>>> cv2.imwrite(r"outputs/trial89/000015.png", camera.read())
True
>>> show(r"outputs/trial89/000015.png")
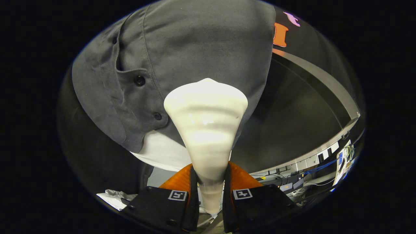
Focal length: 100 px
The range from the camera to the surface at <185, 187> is 8.2 centimetres.
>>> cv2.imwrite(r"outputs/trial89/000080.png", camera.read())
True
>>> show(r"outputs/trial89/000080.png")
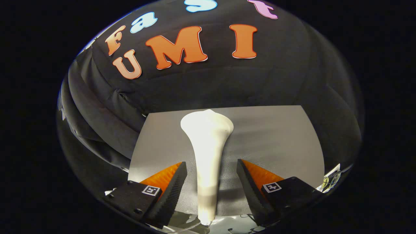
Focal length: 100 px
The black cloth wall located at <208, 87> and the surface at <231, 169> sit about 74.3 centimetres from each other.
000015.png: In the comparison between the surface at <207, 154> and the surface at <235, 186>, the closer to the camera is the surface at <235, 186>.
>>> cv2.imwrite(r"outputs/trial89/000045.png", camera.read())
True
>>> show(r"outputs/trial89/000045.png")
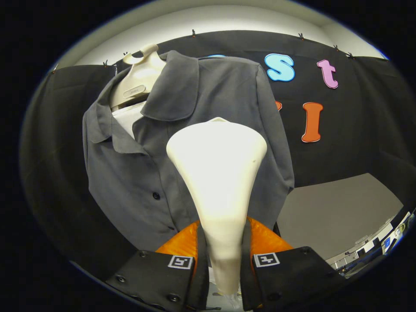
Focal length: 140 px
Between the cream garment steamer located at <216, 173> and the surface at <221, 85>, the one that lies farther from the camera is the surface at <221, 85>.
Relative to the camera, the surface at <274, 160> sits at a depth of 21.3 centimetres.
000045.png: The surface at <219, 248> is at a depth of 10.4 centimetres.
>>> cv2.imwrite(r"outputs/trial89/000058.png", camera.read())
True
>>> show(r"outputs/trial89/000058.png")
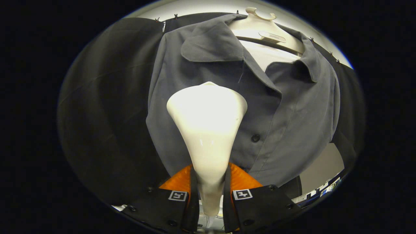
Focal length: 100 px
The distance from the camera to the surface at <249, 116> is 16.7 centimetres.
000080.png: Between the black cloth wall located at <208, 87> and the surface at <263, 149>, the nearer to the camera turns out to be the surface at <263, 149>.
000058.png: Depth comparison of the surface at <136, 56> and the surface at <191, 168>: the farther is the surface at <136, 56>.
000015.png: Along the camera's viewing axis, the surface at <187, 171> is 11.5 centimetres out.
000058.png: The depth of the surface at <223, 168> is 11.3 centimetres.
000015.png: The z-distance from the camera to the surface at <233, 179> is 9.6 centimetres.
